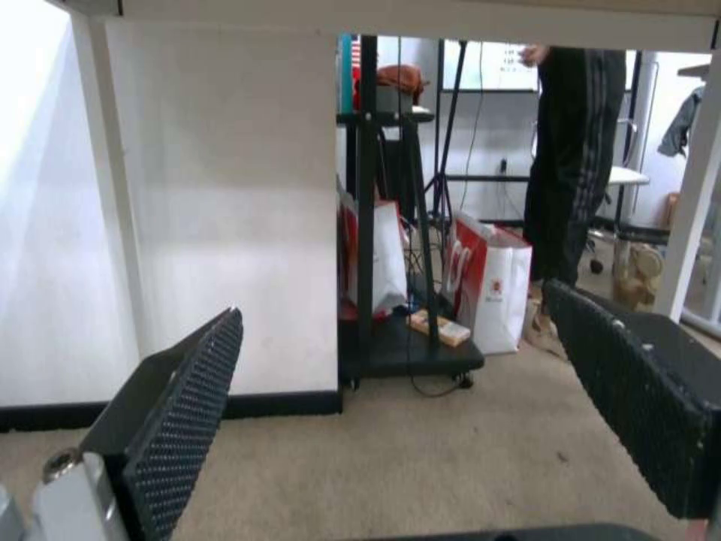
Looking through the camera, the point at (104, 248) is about 788 millimetres away.
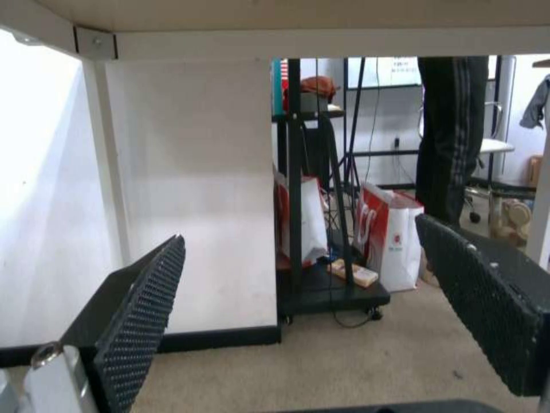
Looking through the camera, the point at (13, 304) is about 840 millimetres away.
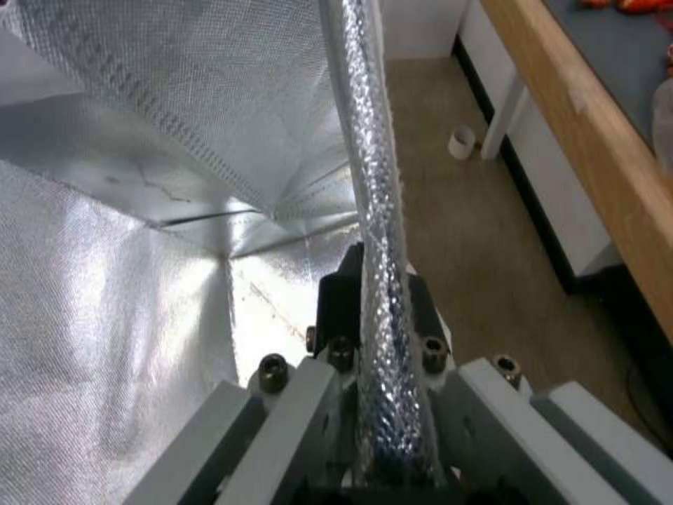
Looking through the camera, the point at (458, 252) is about 1014 millimetres away.
